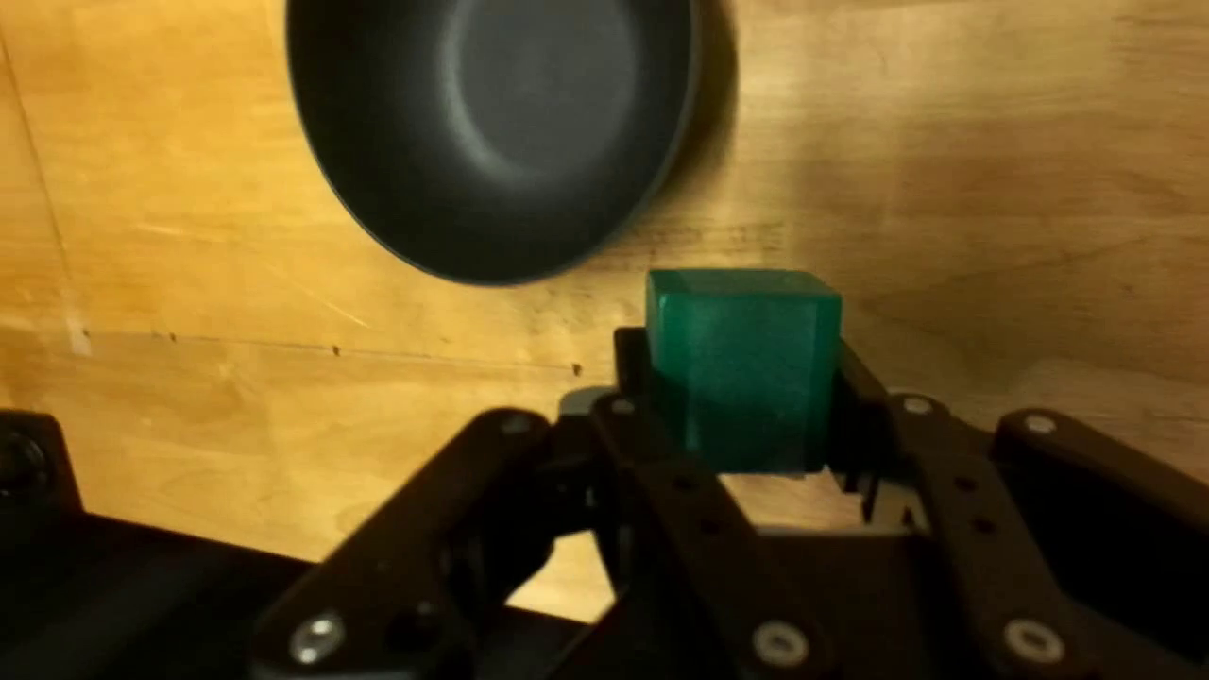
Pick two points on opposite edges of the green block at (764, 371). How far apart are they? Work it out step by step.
Physical span ≈ 3.8 cm
Edges: (650, 369), (835, 373)
Span in pixels = √((835 − 650)² + (373 − 369)²) = 185 px
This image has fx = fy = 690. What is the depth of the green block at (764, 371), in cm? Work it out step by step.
Distance from the camera = focal length × physical span ÷ span in pixels = 690 × 3.8 ÷ 185 = 14.2 cm
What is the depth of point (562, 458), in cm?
11.7
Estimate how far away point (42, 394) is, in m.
0.530
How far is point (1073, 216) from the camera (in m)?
0.257
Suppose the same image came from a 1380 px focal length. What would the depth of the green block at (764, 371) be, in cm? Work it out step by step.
Distance from the camera = focal length × physical span ÷ span in pixels = 1380 × 3.8 ÷ 185 = 28.3 cm
